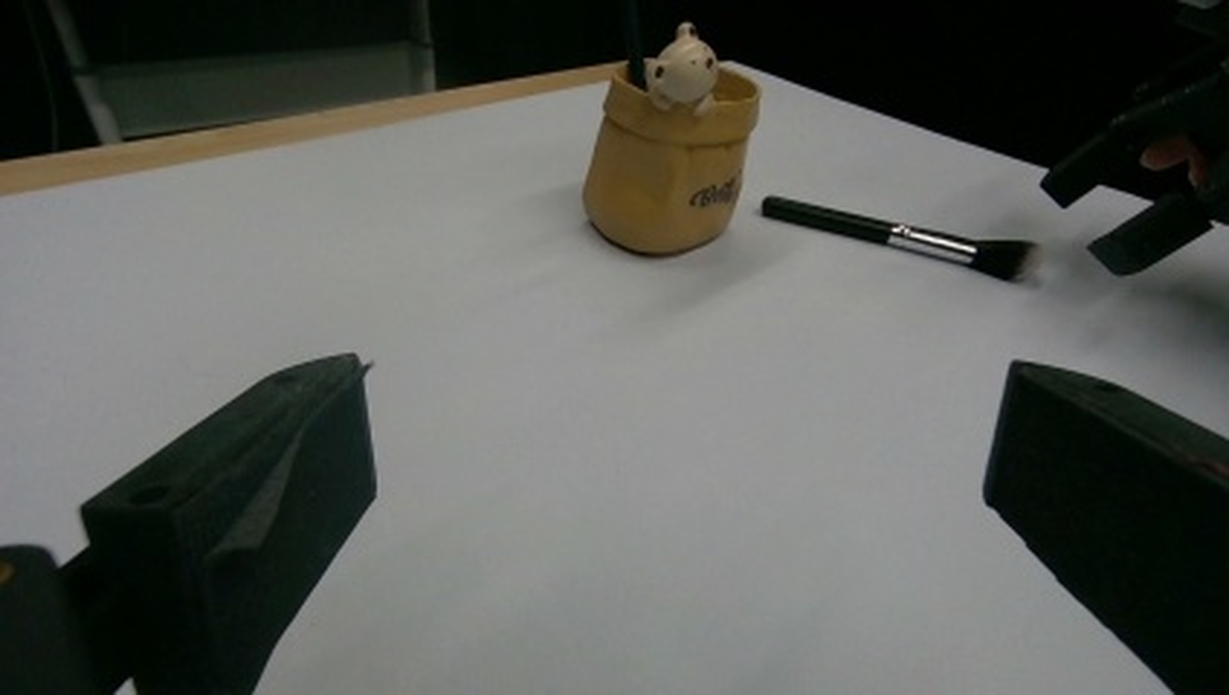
The estimated width of the pot at [668, 157] is 70mm.
In this image, the depth of the brush at [900, 233] is roughly 354mm.
The camera's distance to the pot at [668, 157] comes out to 291mm.
Along its longest axis, the pot at [668, 157] measures 99mm.
A straight line from the brush at [900, 233] to the pot at [668, 157] would be 152mm long.
